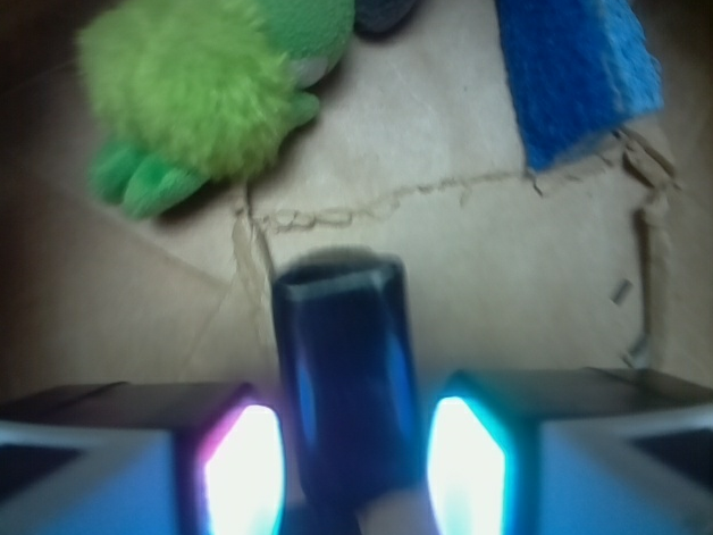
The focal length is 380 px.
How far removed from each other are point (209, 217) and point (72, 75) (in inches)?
2.26

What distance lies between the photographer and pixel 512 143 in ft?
0.328

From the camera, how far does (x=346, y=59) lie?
0.098 m

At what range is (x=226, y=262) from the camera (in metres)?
0.100

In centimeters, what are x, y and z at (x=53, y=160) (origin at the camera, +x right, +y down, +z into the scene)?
(-8.6, -3.1, 9.7)

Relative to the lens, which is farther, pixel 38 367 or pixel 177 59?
pixel 38 367

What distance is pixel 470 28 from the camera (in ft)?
0.317

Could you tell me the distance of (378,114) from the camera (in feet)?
0.325

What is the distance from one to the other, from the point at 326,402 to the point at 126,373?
0.225 feet

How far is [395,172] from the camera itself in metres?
0.100

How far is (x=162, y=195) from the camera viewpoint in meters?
0.081

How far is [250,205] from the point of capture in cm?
10.0

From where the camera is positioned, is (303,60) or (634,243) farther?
(634,243)

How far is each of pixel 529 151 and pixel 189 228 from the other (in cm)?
9.3

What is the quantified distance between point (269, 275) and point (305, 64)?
52 millimetres

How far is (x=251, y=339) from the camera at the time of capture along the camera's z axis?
0.333 ft

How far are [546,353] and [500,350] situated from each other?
1.3 centimetres

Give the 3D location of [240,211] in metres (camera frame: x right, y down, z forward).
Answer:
(-0.031, -0.015, 0.099)

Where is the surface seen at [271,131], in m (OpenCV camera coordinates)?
(-0.017, -0.028, 0.076)

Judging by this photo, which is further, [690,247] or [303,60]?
[690,247]

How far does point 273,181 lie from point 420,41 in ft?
0.175
